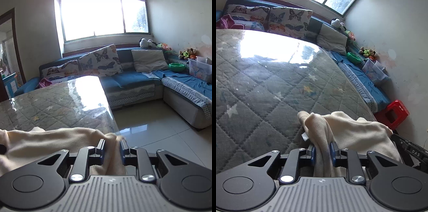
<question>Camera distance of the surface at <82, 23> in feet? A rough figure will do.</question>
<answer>Approximately 7 feet.</answer>
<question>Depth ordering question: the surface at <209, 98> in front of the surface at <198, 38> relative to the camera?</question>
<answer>Yes.</answer>
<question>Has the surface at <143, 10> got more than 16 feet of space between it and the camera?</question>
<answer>No.</answer>
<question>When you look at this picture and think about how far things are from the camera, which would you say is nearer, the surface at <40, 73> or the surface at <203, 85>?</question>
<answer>The surface at <203, 85>.</answer>
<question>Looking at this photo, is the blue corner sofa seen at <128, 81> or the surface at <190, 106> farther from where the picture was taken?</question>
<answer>The blue corner sofa seen at <128, 81>.</answer>
